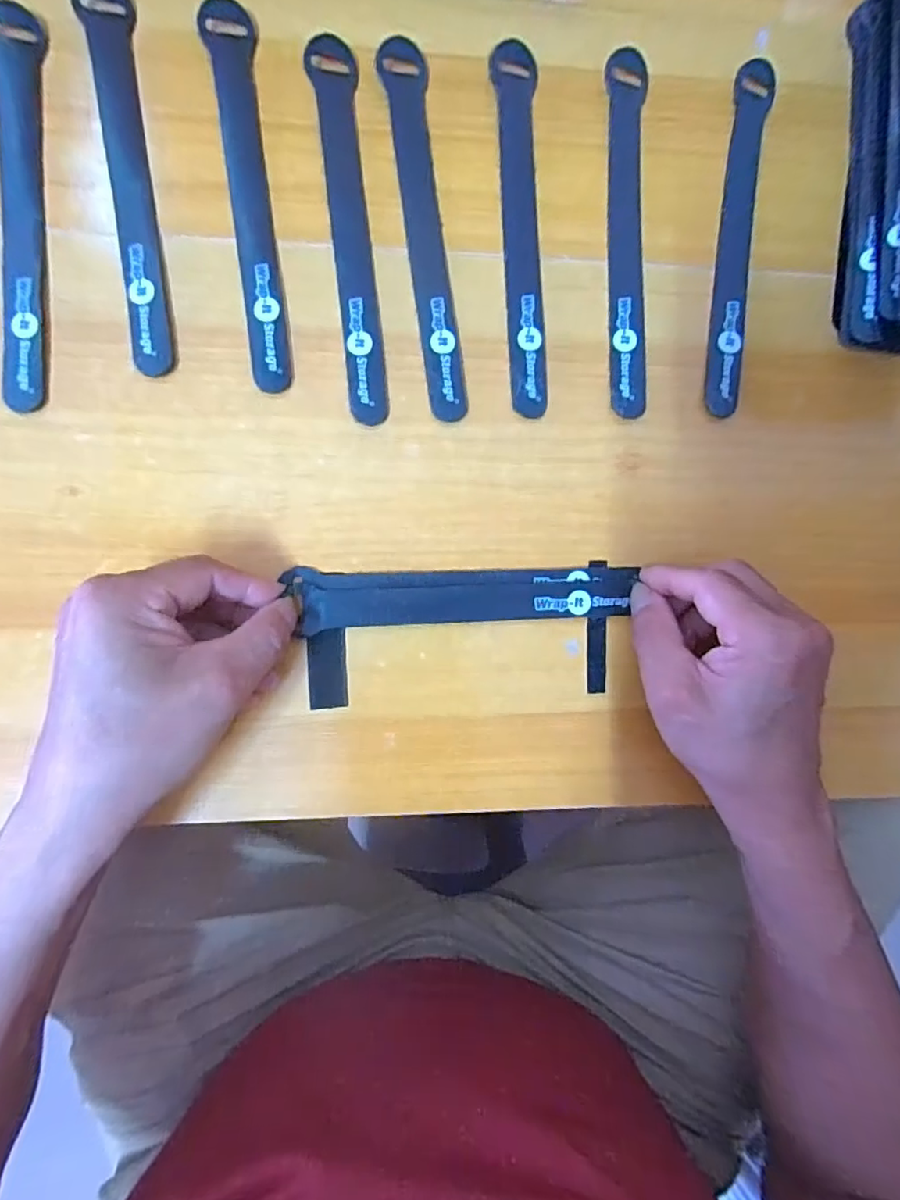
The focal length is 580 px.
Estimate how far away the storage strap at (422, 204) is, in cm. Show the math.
Edges: (396, 35), (458, 422)
Real span ≈ 20.8 cm
Apparent span = √((458 - 396)² + (422 - 35)²) = 392 px
Distance from the camera = focal length × real span / apparent span = 580 × 20.8 / 392 = 30.8 cm
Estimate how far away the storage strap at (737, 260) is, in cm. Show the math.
Edges: (758, 58), (716, 417)
Real span ≈ 20.2 cm
Apparent span = √((758 - 716)² + (417 - 58)²) = 361 px
Distance from the camera = focal length × real span / apparent span = 580 × 20.2 / 361 = 32.5 cm
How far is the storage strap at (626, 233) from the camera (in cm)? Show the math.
Edges: (626, 48), (626, 419)
Real span ≈ 20.3 cm
Apparent span = 419 - 48 = 371 px
Distance from the camera = focal length × real span / apparent span = 580 × 20.3 / 371 = 31.7 cm
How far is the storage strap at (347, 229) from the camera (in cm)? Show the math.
Edges: (327, 34), (377, 426)
Real span ≈ 20.7 cm
Apparent span = √((377 - 327)² + (426 - 34)²) = 395 px
Distance from the camera = focal length × real span / apparent span = 580 × 20.7 / 395 = 30.4 cm
